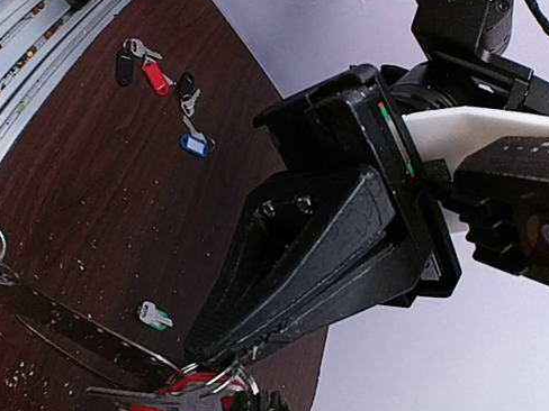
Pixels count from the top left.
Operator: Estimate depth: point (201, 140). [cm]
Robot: 51.0 cm
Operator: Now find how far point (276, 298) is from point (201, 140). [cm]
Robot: 42.8 cm
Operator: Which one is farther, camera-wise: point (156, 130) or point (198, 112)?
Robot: Point (198, 112)
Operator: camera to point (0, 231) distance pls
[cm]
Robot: 26.7 cm
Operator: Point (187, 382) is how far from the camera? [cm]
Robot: 10.7 cm
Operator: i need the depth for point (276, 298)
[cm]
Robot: 11.0 cm
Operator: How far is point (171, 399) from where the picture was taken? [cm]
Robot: 10.8 cm
